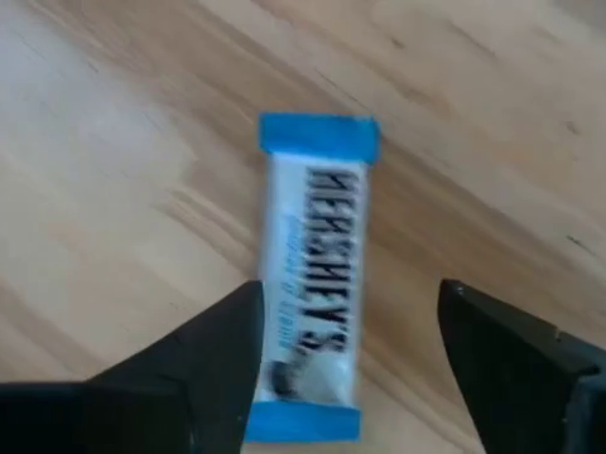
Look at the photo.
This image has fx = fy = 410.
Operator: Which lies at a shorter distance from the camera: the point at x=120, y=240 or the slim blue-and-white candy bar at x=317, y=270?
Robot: The slim blue-and-white candy bar at x=317, y=270
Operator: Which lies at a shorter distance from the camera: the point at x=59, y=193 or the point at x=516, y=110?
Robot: The point at x=516, y=110
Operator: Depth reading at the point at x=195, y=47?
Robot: 0.136 m
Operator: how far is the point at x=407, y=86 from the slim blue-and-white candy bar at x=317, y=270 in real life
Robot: 0.063 m
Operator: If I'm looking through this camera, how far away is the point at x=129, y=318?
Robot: 0.137 m
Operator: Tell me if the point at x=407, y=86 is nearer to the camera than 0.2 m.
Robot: Yep
